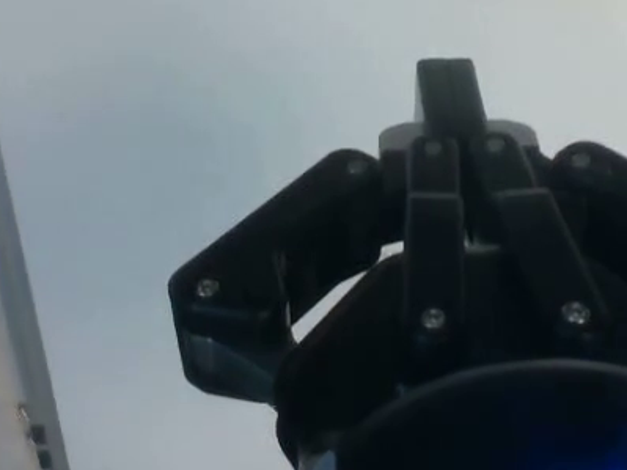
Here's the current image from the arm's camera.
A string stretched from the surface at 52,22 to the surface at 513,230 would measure 35 centimeters.
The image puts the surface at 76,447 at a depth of 62 centimeters.
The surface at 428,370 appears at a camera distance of 14 centimeters.
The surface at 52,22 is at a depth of 45 centimeters.
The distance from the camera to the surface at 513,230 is 15 centimeters.
